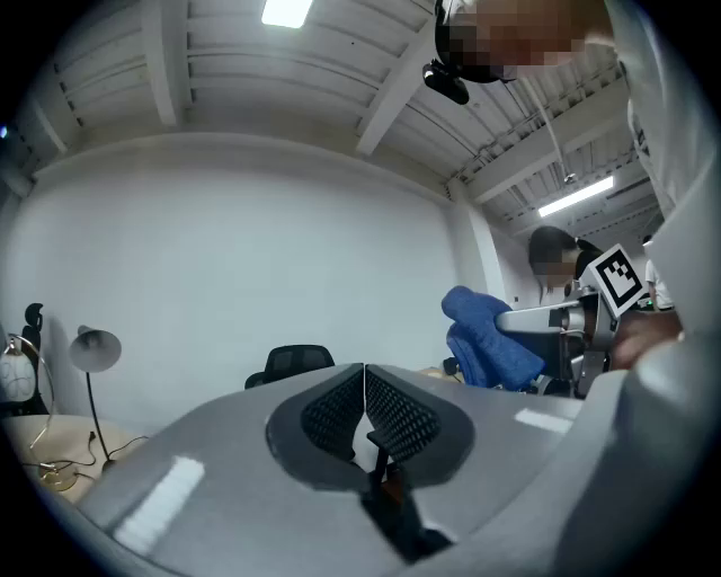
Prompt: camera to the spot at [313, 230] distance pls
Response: The spot at [313, 230] sits about 93.3 cm away.

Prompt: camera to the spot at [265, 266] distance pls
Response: The spot at [265, 266] sits about 79.9 cm away.

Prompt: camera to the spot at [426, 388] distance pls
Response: The spot at [426, 388] sits about 7.4 cm away.

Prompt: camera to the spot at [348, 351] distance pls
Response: The spot at [348, 351] sits about 94.8 cm away.

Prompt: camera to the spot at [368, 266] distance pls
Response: The spot at [368, 266] sits about 106.3 cm away.

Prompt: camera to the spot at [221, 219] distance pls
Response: The spot at [221, 219] sits about 71.2 cm away.

